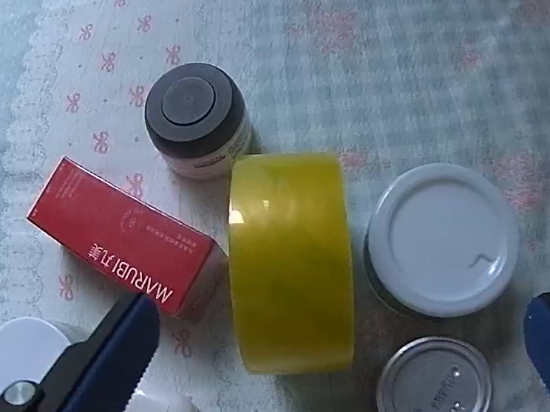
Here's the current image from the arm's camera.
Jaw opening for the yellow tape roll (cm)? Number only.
4.2
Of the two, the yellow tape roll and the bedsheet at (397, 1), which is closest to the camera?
yellow tape roll
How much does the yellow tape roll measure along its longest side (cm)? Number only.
8.5
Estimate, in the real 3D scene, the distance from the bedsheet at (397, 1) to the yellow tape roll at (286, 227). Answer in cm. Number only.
21.8
